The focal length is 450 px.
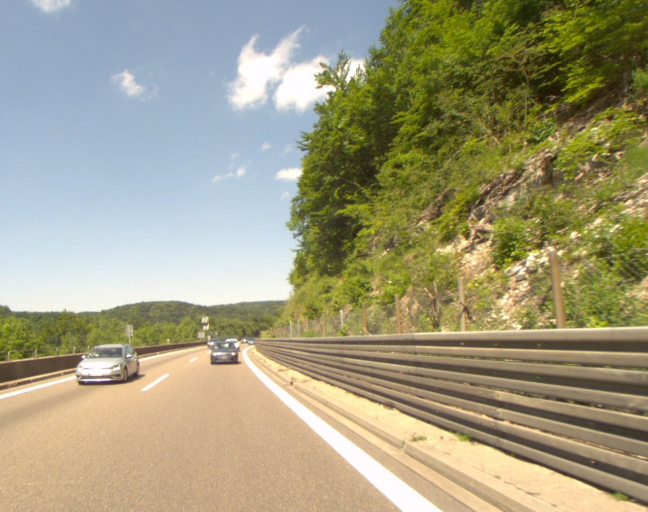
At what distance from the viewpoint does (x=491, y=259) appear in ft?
42.1

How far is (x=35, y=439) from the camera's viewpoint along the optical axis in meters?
6.38

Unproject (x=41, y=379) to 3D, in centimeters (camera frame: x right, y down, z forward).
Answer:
(-1117, 469, 1527)

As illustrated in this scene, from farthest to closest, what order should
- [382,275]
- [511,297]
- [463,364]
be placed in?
[382,275] → [511,297] → [463,364]

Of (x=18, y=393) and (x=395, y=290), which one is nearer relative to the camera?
(x=18, y=393)

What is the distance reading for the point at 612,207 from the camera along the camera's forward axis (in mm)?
10799

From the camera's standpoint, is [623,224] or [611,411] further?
[623,224]

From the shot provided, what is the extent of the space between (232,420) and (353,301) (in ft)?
42.5

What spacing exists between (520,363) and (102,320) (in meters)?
45.9

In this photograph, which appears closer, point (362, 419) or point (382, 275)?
point (362, 419)

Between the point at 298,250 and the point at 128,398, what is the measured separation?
5478 cm

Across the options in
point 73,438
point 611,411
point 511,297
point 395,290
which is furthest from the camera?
point 395,290

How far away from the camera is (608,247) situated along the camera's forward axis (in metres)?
8.37

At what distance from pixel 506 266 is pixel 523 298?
1819 millimetres

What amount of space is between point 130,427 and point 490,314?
6.94 meters

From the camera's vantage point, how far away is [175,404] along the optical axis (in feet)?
33.4

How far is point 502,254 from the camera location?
39.3ft

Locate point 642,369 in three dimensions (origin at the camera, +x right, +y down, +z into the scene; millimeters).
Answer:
(2288, 894, 3915)

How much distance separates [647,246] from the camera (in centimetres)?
774

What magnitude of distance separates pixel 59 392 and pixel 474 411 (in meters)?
12.6

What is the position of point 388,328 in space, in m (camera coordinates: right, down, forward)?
(1.87, 2.31, 14.80)

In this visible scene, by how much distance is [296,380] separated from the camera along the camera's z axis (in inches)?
594

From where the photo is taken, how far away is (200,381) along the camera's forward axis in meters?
16.0
